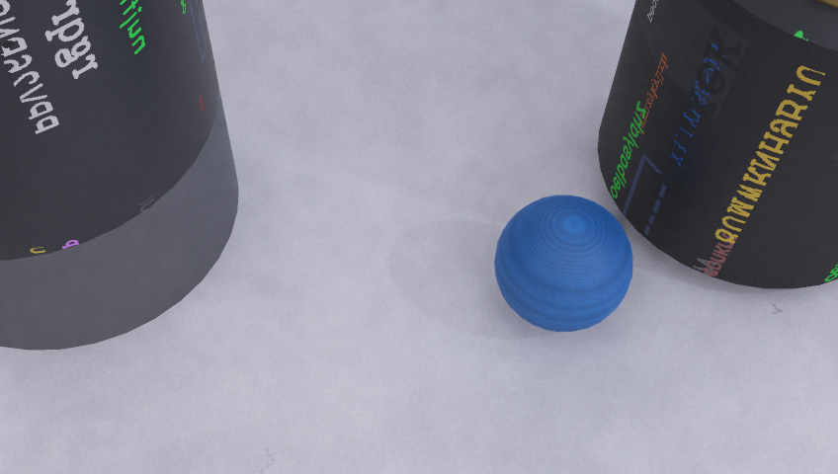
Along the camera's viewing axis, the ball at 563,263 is 9 inches out.
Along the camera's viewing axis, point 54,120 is 7 inches out.
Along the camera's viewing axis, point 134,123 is 8 inches out.
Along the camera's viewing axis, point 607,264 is 9 inches out.
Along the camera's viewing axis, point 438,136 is 11 inches out.
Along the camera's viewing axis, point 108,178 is 8 inches out.
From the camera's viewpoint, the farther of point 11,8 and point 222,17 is point 222,17.
